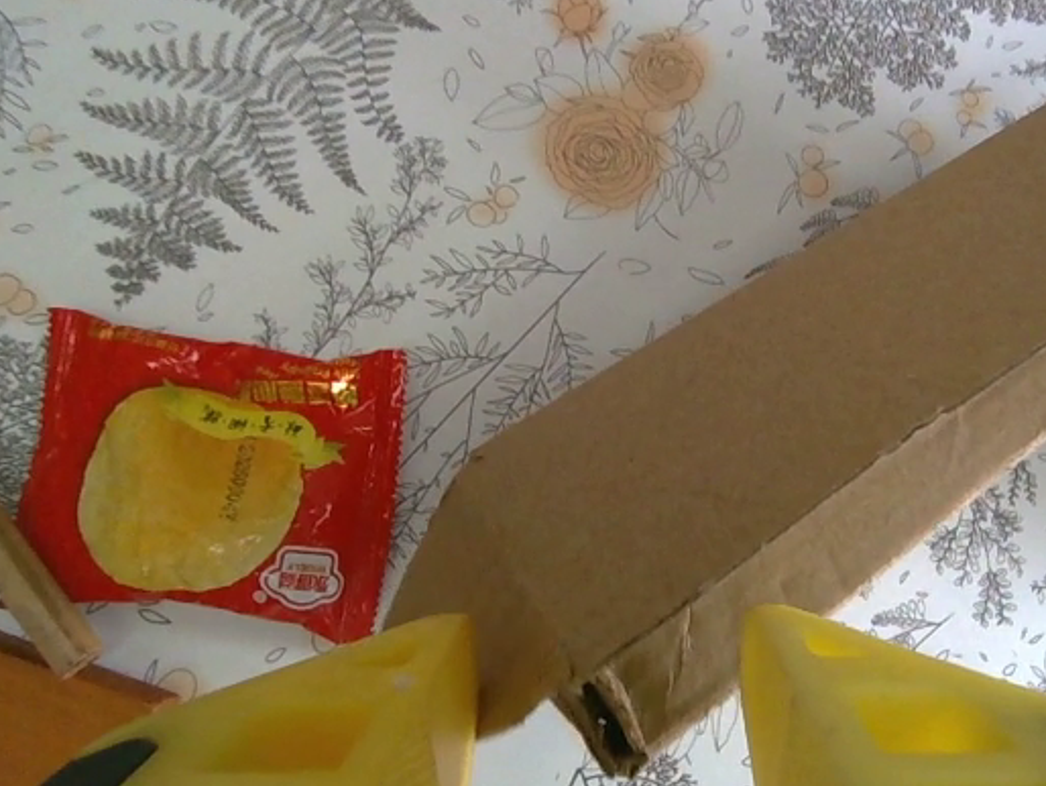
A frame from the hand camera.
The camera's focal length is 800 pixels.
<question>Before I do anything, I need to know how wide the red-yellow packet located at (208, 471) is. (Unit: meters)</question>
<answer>I'd estimate 0.102 meters.</answer>
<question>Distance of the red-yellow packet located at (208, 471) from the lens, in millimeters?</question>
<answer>222 millimeters, roughly.</answer>
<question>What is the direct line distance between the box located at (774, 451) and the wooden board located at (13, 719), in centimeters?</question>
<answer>Best guess: 21.1 centimeters.</answer>
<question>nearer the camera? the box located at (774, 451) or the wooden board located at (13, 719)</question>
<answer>Looks like the box.</answer>
